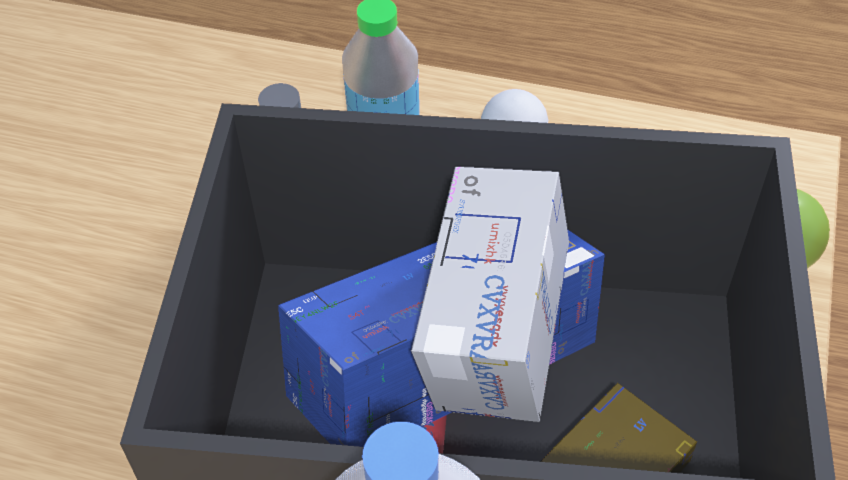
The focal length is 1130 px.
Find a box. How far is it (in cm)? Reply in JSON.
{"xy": [494, 293], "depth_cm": 62.7}
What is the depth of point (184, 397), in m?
0.692
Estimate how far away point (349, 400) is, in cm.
64.8
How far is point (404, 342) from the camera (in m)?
0.654
